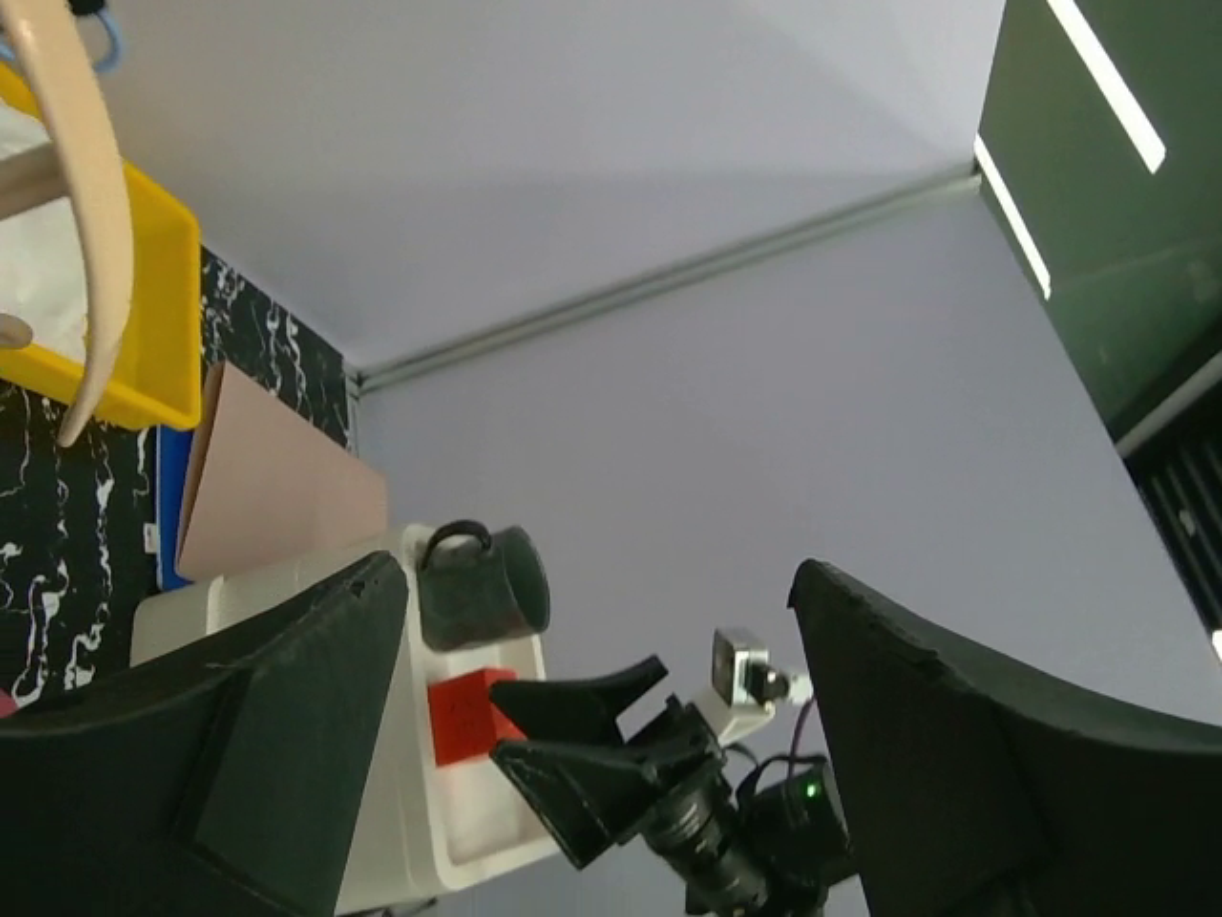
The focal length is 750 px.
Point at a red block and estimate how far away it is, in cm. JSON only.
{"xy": [468, 717], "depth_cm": 54.0}
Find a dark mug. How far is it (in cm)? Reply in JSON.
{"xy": [480, 587], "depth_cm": 56.9}
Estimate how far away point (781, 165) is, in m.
0.937
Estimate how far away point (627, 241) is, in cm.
101.5
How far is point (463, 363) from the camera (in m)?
1.158
